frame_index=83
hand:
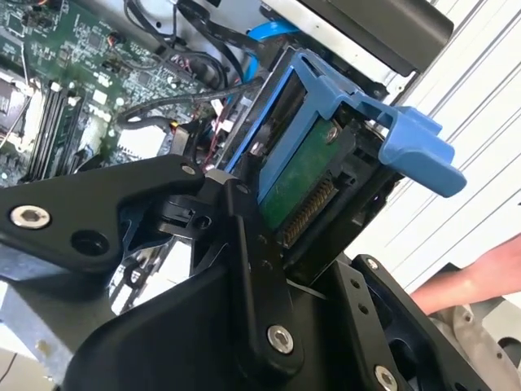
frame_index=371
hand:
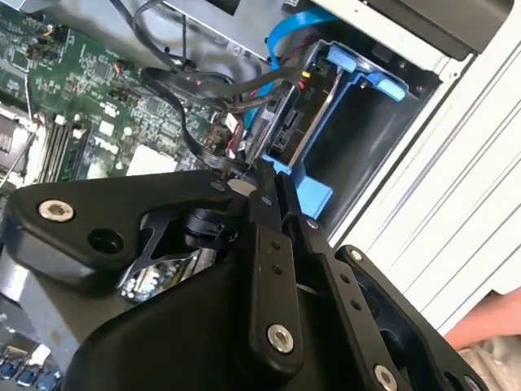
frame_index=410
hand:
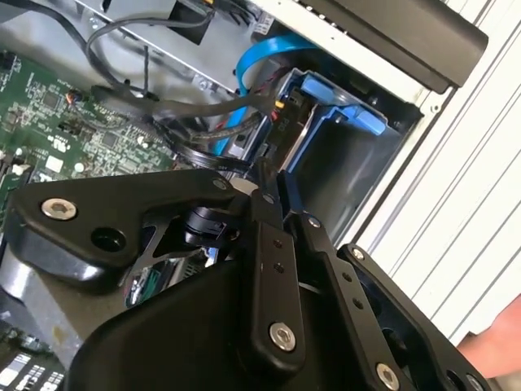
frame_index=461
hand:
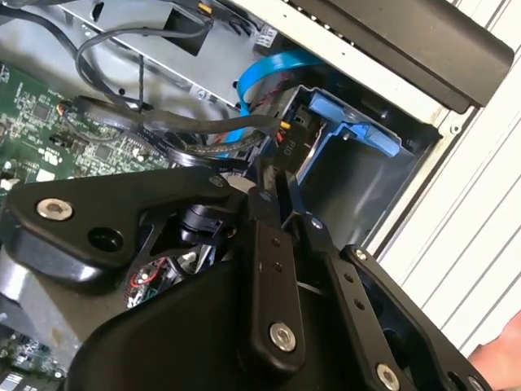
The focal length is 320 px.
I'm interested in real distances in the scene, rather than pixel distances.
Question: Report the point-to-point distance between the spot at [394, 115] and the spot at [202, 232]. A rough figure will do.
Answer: 11 cm.

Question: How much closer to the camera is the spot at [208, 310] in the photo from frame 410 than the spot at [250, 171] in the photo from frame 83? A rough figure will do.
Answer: 7 cm.

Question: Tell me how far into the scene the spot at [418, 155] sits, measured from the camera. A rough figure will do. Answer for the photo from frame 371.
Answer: 35 cm.

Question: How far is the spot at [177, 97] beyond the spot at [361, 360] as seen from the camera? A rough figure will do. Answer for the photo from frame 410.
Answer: 24 cm.

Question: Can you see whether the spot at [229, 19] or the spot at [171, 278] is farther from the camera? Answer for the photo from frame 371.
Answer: The spot at [171, 278].

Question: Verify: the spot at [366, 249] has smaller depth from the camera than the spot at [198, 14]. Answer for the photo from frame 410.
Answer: No.

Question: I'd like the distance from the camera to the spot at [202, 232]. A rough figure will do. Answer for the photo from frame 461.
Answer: 11 cm.

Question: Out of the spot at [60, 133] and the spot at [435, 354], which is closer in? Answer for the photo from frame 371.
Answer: The spot at [435, 354].

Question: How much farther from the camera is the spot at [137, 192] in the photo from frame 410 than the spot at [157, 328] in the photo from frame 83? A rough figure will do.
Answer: 3 cm.

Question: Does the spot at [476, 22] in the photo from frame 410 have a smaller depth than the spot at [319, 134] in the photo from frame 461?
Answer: No.

